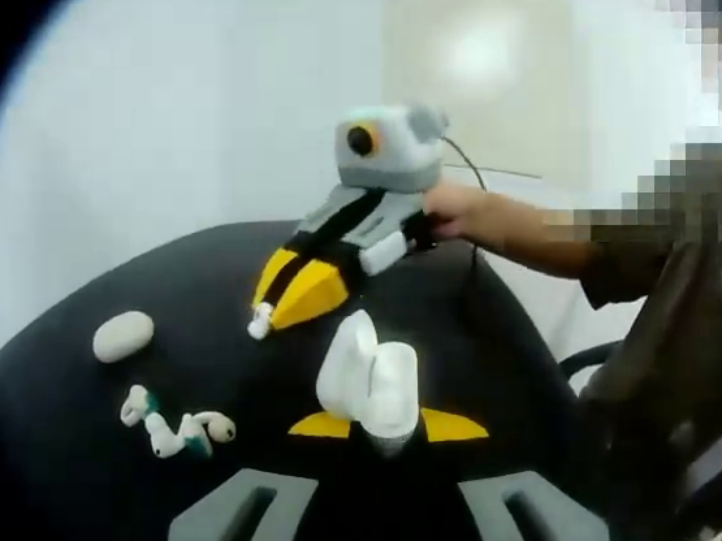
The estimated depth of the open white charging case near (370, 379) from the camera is 10.5 cm.
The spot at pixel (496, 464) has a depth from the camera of 5.7 cm.
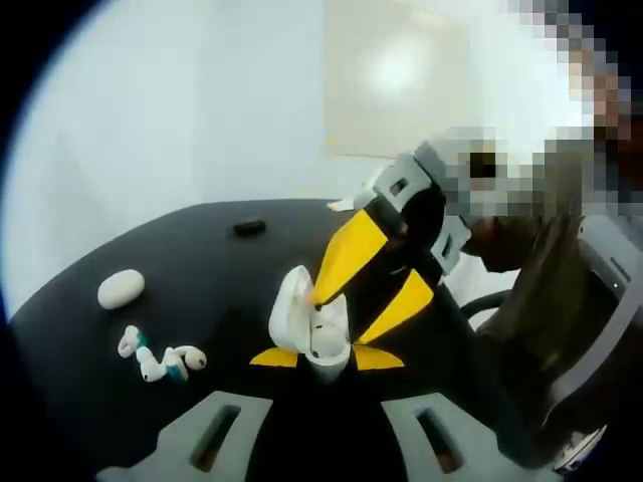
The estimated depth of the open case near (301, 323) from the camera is 8.7 cm.
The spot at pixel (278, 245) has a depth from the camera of 29.6 cm.
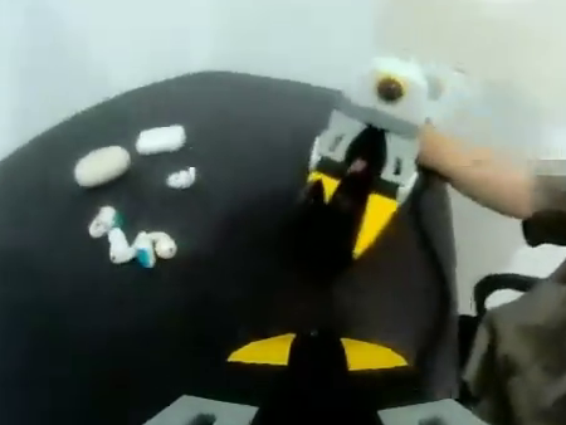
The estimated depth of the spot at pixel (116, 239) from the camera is 15.0 cm.
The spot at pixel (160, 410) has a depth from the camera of 8.8 cm.
